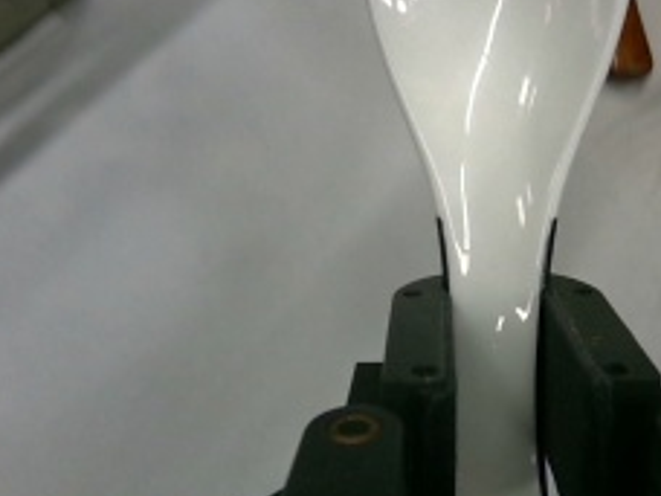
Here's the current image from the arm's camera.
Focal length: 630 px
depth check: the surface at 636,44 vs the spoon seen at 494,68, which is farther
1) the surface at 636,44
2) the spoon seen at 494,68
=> 1
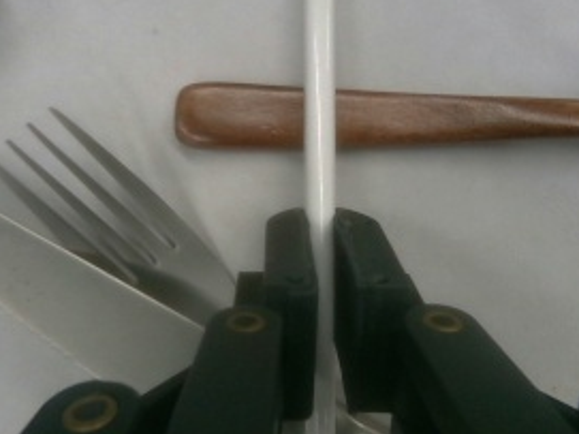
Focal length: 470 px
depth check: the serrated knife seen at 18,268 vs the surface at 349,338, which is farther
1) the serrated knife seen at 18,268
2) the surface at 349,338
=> 1
